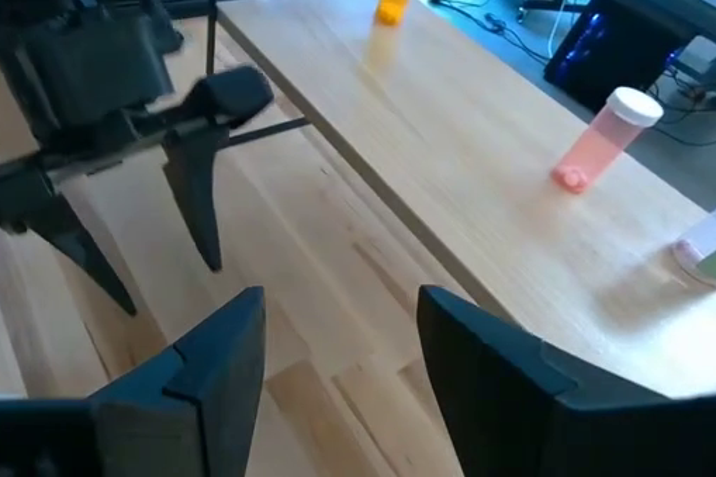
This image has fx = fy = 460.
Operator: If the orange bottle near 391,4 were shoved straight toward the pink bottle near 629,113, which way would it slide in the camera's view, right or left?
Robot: right
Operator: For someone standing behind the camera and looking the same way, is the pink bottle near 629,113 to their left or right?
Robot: right
